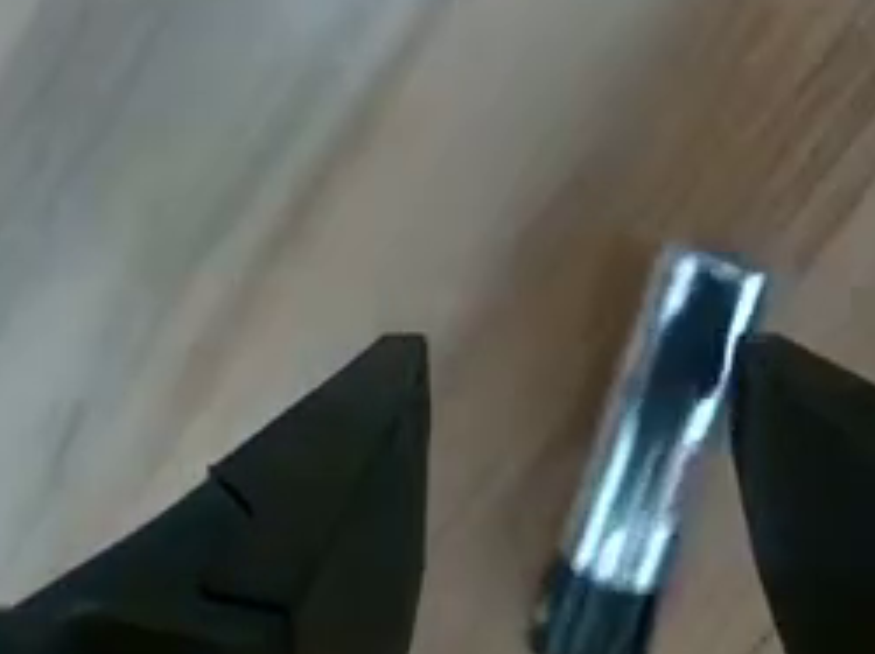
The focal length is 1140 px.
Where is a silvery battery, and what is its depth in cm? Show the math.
Pixel: (645, 459)
Edge pixels: (593, 451), (683, 480)
Size in pixels = √((683 - 593)² + (480 - 451)²) = 95 px
True size ≈ 1.0 cm
Depth = focal length · true size / size in pixels = 1140 · 1.0 / 95 = 12.0 cm
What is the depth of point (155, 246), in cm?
12.8
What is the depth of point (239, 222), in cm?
12.7
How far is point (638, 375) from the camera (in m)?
0.124
